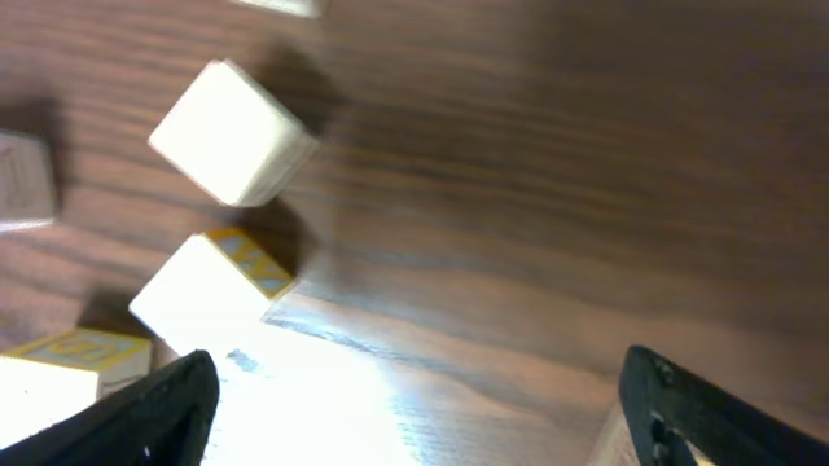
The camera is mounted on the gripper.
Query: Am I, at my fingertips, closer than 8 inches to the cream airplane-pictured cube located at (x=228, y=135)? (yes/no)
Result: yes
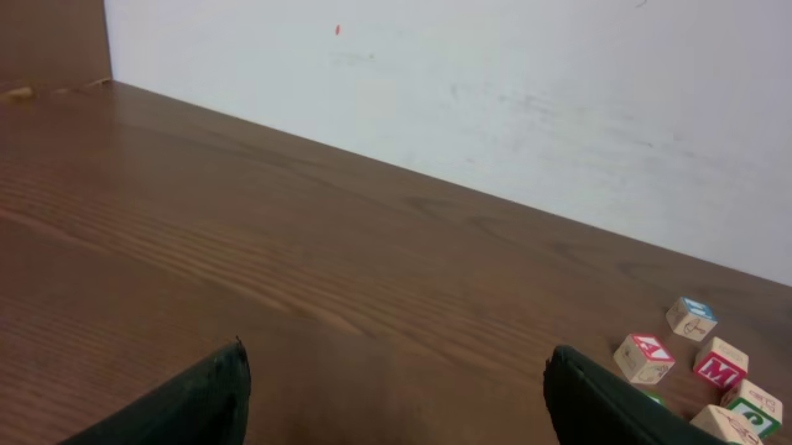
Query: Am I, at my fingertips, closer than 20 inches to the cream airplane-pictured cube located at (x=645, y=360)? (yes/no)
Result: yes
